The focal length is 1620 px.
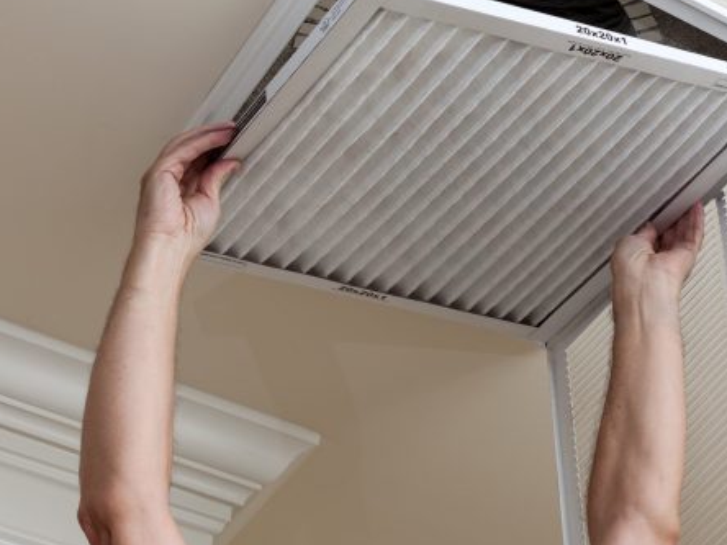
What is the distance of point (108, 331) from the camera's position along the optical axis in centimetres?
139

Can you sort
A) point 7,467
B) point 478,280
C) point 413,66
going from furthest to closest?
point 7,467 → point 478,280 → point 413,66

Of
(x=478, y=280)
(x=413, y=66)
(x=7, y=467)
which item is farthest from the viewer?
(x=7, y=467)

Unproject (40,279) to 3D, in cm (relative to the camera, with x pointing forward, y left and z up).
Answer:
(180, 35, -1)

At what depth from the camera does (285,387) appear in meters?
1.93

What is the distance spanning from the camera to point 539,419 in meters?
1.91

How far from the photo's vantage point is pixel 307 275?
1596mm

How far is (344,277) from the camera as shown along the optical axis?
1609 millimetres

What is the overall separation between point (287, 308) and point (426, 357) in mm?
171

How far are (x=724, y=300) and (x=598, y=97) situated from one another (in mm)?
284

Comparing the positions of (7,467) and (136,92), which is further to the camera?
(7,467)

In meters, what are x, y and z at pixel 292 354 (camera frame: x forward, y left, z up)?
(1.87, 0.08, -0.09)

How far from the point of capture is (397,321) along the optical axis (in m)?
1.80

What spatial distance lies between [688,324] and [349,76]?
46 cm

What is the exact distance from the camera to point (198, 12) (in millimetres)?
1481

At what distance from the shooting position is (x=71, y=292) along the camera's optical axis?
5.94 feet

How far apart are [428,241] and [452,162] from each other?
0.40 ft

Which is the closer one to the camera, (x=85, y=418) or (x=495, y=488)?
(x=85, y=418)

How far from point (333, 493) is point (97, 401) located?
77 centimetres

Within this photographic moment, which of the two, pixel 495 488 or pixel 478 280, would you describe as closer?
pixel 478 280

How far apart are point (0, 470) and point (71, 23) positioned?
2.15 feet

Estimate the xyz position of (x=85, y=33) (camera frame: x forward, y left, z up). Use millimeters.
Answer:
(1514, 258, 223)

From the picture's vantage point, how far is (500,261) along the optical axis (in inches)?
62.9
